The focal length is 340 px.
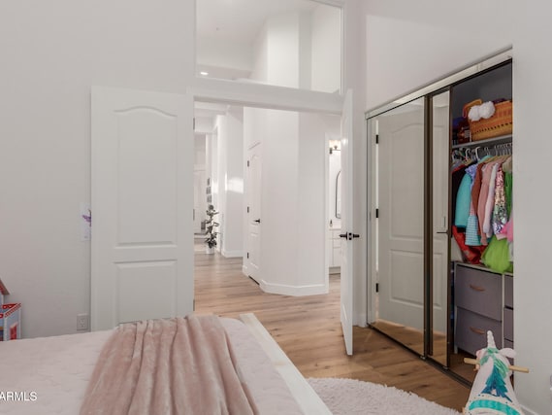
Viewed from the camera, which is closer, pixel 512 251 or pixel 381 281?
pixel 512 251

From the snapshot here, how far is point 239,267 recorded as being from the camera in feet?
20.9

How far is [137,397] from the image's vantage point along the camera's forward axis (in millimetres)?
969

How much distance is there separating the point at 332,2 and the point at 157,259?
2980 millimetres

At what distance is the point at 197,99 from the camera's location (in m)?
2.94

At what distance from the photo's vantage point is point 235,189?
295 inches

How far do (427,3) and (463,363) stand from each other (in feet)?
9.00

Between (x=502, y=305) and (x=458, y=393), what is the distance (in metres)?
0.65

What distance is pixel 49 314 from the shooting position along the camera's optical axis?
2.55 meters

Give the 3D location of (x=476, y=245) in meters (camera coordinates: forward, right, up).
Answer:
(2.44, 1.46, -0.28)

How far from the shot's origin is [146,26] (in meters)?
2.76

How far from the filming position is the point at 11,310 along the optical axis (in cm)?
214

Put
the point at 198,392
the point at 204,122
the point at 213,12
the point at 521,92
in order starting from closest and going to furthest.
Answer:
the point at 198,392 < the point at 521,92 < the point at 213,12 < the point at 204,122

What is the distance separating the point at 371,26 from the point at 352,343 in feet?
9.69

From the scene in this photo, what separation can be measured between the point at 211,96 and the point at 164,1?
0.83 m

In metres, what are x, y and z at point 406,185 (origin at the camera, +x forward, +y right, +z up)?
(2.85, 1.12, 0.19)

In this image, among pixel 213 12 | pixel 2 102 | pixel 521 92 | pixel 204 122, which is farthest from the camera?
pixel 204 122

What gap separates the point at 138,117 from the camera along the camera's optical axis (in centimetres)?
269

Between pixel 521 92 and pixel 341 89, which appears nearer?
pixel 521 92

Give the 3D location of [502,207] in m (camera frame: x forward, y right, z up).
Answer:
(2.22, 1.50, 0.00)

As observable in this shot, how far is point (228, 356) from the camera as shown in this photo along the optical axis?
1216 millimetres

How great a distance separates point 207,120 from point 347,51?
647 cm
